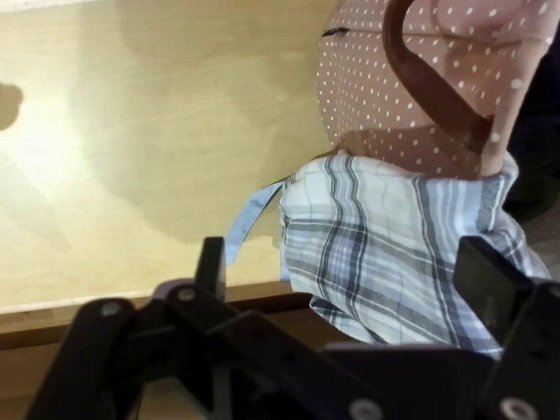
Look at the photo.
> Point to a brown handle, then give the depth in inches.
[432, 88], 10 inches
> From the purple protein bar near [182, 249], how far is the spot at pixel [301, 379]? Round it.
not visible
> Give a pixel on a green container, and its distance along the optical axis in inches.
not in view
